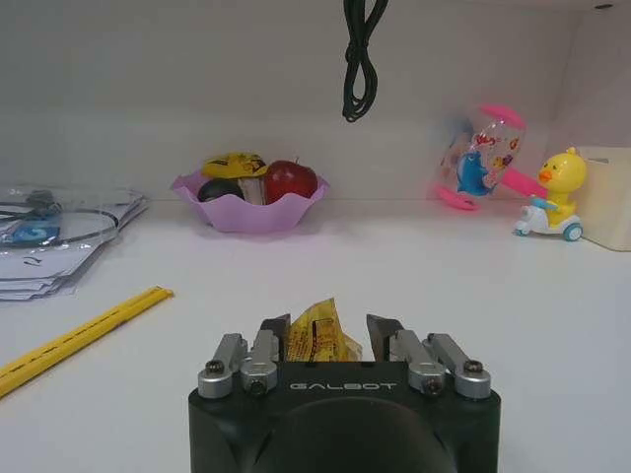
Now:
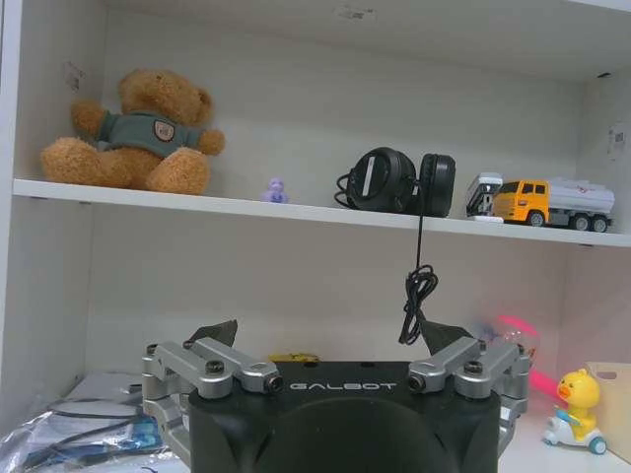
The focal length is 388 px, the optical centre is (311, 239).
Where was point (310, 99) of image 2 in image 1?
out of view
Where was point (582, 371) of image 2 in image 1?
[570, 151]
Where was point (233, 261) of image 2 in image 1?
[143, 39]
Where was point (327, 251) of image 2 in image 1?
[267, 24]
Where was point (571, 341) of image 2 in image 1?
[561, 138]
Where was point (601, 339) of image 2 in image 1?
[598, 128]
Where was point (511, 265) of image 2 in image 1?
[502, 44]
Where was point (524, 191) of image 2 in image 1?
out of view
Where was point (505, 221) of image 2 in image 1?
out of view
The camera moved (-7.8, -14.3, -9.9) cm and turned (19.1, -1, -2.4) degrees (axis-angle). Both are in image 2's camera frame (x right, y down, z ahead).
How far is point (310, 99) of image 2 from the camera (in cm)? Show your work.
Match in image 1: out of view, so can't triangulate
Estimated depth ≈ 73.2 cm
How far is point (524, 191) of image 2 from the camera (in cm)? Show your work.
Match in image 1: out of view, so can't triangulate
Estimated depth ≈ 66.7 cm
